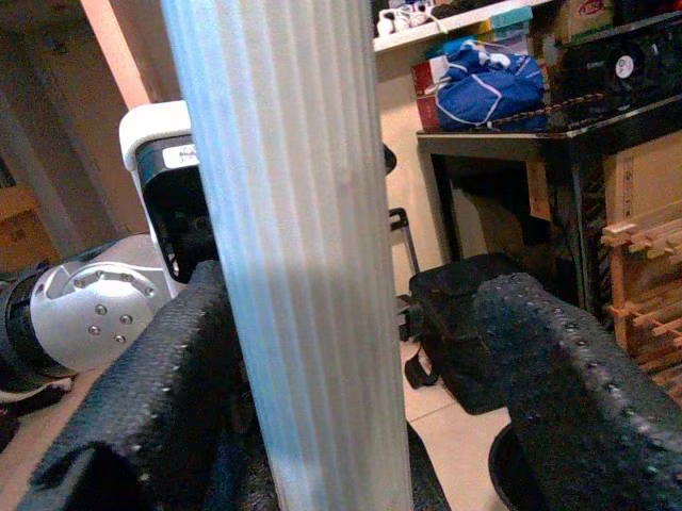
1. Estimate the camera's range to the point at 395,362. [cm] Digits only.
8.6
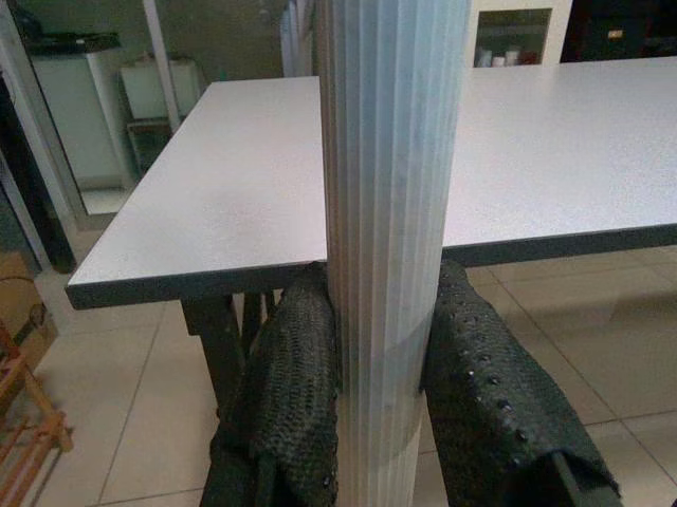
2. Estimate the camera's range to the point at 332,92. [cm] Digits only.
6.2
